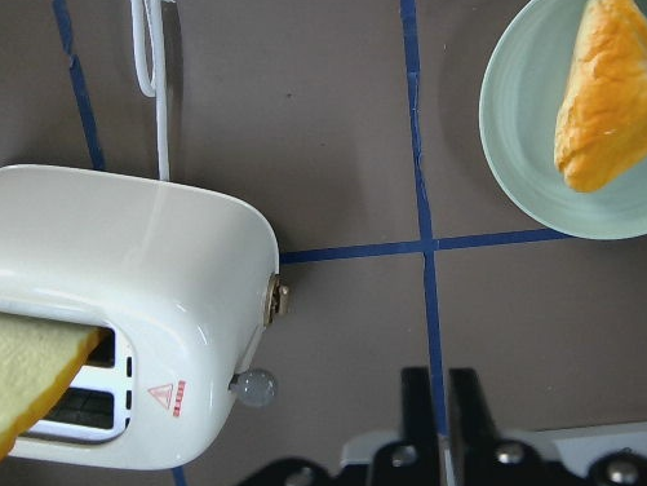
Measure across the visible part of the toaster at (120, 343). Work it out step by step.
True span ≈ 18.7 cm
Opposite edges: (109, 465), (137, 178)
Apparent span = sqrt((137 - 109)^2 + (465 - 178)^2) = 288 px
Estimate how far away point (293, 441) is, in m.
0.535
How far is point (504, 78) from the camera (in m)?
0.417
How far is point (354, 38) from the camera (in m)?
0.424
